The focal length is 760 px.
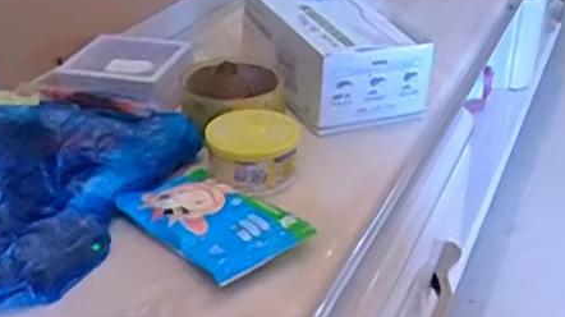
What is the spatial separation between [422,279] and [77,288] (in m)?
0.524

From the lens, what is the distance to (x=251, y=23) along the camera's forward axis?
693mm

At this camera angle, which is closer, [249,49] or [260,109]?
[260,109]

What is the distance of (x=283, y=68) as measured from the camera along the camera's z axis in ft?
2.133

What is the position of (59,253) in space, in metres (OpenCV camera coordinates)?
(-0.127, 0.054, 0.438)

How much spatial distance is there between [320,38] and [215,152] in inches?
5.36

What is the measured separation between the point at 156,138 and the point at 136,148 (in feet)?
0.059

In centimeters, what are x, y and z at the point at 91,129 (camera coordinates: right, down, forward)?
(-12.5, -1.9, 50.2)

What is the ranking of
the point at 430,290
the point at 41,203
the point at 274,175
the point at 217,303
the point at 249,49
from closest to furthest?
the point at 217,303 < the point at 41,203 < the point at 274,175 < the point at 249,49 < the point at 430,290

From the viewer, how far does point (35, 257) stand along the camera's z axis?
43.5 cm

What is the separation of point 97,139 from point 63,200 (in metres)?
0.046

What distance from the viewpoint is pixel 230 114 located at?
55.4cm

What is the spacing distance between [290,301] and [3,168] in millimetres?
191

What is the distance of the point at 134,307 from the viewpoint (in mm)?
435

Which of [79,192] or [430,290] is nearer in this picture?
[79,192]

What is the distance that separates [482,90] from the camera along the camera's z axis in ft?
4.829

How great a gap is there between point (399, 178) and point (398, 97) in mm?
79

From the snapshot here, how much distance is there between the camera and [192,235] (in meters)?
0.476

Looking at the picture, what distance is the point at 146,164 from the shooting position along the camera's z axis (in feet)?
1.699

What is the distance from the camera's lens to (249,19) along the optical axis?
700 millimetres

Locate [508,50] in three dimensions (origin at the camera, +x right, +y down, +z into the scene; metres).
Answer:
(0.430, -0.206, 1.451)

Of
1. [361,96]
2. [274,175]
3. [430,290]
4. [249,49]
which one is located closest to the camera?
[274,175]

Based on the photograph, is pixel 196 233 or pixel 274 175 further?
pixel 274 175
